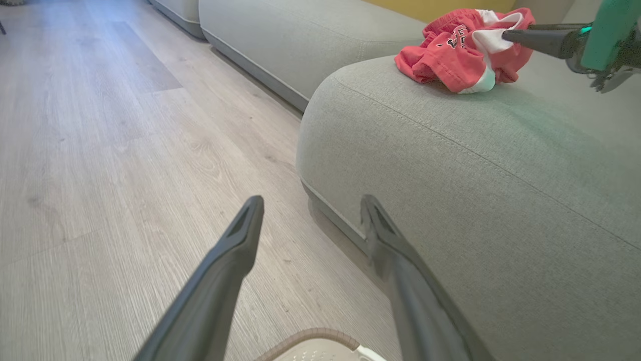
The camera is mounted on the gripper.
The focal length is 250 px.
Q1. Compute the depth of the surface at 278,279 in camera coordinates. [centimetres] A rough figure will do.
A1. 49

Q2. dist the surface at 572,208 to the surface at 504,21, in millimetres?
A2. 255

